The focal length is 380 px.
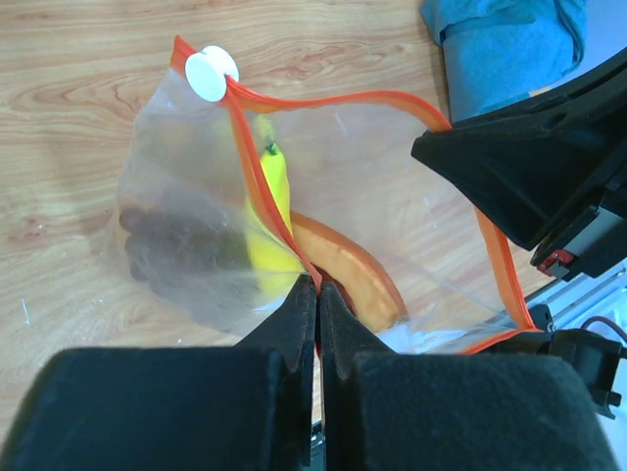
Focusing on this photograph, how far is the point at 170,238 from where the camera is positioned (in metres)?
0.34

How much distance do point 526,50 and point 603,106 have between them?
0.41m

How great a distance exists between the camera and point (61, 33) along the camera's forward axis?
12.75 inches

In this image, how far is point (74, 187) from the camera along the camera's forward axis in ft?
1.06

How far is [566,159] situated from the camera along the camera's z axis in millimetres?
151

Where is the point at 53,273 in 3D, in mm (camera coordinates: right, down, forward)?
(-221, 28, 315)

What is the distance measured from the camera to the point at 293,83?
410 mm

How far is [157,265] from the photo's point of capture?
0.34 meters

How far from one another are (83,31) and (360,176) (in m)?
0.29

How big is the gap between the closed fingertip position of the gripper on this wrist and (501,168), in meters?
0.10

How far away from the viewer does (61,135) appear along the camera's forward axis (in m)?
0.32

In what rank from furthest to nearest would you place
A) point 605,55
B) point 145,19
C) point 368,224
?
1. point 605,55
2. point 368,224
3. point 145,19

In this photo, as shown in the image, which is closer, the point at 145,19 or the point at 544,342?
the point at 145,19

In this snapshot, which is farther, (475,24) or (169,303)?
(475,24)

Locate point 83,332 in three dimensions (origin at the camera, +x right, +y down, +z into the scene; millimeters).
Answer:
(-200, 79, 322)

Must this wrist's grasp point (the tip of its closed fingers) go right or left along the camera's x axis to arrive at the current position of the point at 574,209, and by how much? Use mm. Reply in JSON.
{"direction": "right", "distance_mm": 104}

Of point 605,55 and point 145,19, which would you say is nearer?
point 145,19

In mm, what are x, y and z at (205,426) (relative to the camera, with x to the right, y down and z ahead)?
(-9, 15, 30)

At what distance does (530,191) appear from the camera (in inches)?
6.77

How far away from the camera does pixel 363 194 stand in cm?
43.9

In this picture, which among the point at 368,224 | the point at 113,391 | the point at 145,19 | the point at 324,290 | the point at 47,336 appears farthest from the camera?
the point at 368,224

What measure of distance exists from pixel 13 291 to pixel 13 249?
3.4cm

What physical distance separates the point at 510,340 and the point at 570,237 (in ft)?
1.29

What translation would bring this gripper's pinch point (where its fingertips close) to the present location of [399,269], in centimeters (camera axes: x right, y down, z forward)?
(9.5, 1.7, 30.4)

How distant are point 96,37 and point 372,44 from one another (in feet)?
0.96

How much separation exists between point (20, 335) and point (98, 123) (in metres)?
0.19

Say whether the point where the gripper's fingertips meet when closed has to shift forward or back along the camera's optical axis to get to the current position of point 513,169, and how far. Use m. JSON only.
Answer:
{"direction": "forward", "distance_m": 0.023}
